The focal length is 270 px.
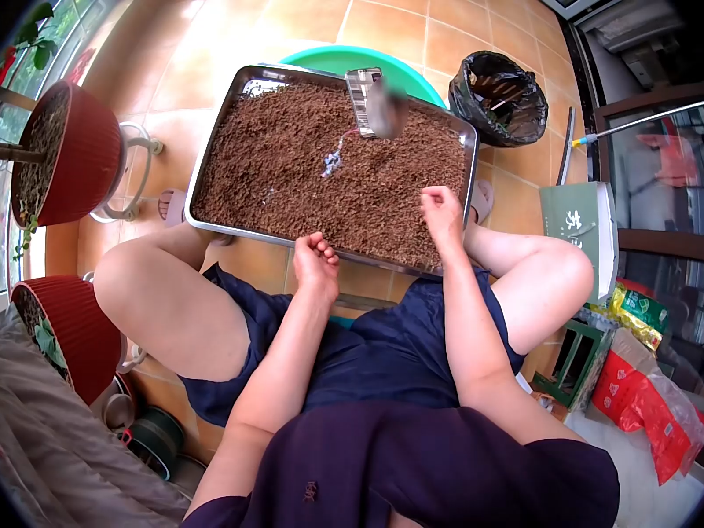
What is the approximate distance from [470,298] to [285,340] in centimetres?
27.8

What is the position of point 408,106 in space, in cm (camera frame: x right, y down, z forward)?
(13.0, -36.6, 54.4)

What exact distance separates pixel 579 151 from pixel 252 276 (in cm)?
149.0

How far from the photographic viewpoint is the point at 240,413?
302 millimetres

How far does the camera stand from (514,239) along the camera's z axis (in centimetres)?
48.2

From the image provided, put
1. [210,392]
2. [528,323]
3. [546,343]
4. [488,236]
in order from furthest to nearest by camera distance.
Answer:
[546,343]
[488,236]
[528,323]
[210,392]

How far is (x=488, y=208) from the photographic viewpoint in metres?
0.754

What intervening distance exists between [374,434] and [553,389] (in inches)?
36.41

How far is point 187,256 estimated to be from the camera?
1.212ft

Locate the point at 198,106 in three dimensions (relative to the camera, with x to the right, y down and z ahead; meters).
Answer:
(-0.474, -0.491, 0.635)

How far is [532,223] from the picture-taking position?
2.737ft

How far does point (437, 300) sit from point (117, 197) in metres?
0.962

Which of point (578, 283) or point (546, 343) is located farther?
point (546, 343)

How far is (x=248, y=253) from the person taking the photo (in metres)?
0.705

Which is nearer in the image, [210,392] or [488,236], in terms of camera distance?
[210,392]

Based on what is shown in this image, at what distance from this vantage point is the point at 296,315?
1.228 feet

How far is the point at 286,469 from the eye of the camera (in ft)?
0.676

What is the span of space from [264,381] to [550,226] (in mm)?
1008

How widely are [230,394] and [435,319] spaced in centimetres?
34.4

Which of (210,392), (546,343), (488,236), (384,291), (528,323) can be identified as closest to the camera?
(210,392)

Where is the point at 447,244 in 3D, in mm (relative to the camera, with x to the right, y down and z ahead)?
(154, -32, 417)

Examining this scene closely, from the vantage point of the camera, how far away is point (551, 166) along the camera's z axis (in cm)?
81.2

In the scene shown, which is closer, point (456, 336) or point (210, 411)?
point (210, 411)
